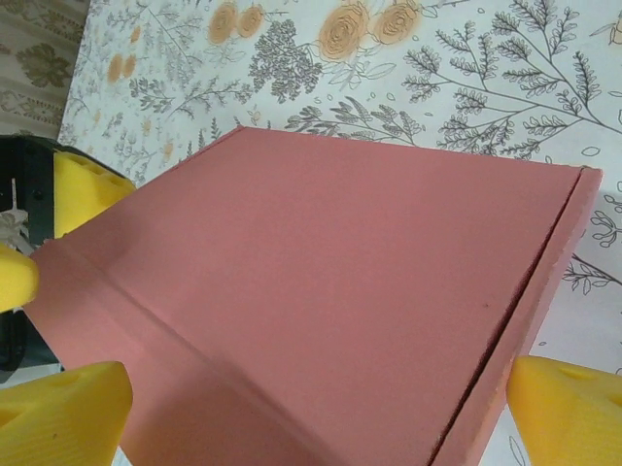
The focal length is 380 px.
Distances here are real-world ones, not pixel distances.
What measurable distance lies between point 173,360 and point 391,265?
6.7 cm

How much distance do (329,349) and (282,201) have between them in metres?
0.07

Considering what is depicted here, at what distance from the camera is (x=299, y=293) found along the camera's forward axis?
11.1 centimetres

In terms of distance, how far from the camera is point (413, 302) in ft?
0.33

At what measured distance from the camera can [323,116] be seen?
26.5cm

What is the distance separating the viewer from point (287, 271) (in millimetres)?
120

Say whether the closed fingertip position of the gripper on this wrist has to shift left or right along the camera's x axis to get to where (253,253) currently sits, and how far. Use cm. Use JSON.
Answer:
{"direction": "left", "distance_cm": 2.2}

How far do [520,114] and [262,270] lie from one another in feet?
0.51

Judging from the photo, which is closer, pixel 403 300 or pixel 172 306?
pixel 403 300

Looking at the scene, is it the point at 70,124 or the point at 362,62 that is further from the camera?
the point at 70,124

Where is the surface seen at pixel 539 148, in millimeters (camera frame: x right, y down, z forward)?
(109, -41, 181)

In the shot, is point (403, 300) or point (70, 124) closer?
point (403, 300)

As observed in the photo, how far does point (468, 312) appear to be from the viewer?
95 millimetres

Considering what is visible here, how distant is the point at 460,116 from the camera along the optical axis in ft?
0.68

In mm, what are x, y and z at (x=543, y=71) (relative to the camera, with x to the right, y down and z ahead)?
(112, -79, 184)

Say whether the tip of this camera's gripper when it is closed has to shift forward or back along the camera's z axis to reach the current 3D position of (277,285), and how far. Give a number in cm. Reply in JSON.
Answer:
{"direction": "forward", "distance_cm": 2.3}

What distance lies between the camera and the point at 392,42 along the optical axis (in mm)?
237

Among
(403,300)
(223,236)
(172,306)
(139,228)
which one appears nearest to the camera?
(403,300)

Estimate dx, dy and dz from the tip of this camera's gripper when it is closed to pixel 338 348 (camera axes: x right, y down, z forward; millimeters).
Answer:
(5, -7, 1)

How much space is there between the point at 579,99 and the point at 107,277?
219 mm

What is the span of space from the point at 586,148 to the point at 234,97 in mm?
260

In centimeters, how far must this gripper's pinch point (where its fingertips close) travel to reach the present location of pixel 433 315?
3.3

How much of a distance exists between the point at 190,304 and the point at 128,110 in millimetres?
409

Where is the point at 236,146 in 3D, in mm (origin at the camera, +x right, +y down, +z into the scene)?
(-43, -48, 212)

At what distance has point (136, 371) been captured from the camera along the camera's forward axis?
10.6cm

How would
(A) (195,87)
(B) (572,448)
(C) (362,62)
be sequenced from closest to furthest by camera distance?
(B) (572,448) < (C) (362,62) < (A) (195,87)

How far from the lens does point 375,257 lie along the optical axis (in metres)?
0.12
